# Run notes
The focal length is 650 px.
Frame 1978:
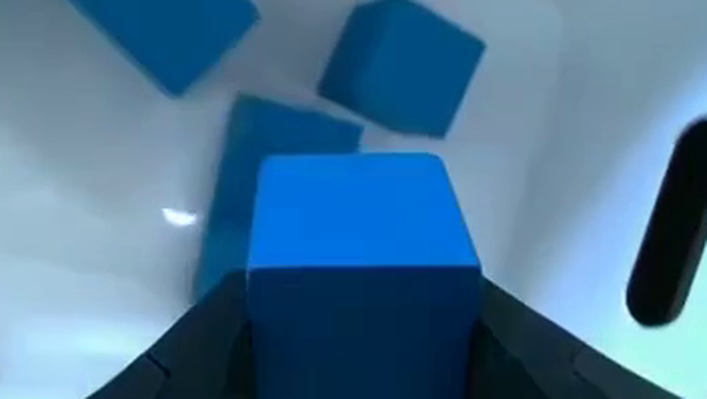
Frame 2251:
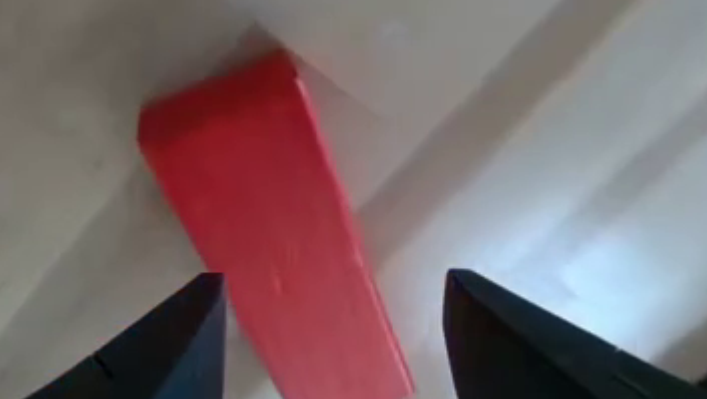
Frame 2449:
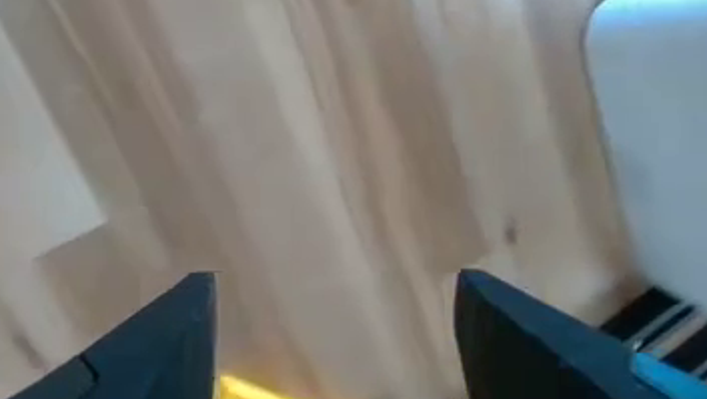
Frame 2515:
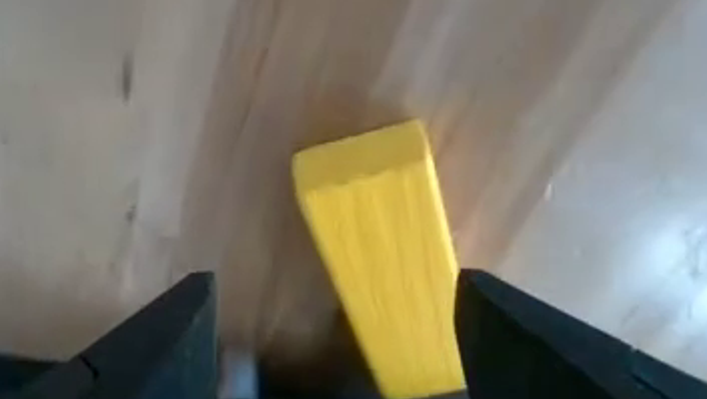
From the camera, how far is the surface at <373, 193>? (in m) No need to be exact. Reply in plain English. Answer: Maybe 0.14 m.
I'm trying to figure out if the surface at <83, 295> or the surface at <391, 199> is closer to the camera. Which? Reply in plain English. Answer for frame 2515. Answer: I'd say the surface at <391, 199>.
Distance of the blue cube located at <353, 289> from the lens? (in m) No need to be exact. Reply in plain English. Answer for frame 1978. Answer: Approximately 0.08 m.
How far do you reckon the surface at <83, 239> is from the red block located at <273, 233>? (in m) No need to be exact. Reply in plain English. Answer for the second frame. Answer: Straight line: 0.04 m.
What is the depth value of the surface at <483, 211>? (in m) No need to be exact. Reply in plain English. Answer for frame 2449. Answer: Roughly 0.36 m from the viewpoint.
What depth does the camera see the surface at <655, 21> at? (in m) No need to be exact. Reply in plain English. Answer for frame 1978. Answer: About 0.19 m.
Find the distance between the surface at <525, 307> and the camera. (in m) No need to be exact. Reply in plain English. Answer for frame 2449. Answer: Estimated at 0.09 m.
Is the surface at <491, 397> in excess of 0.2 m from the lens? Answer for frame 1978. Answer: No
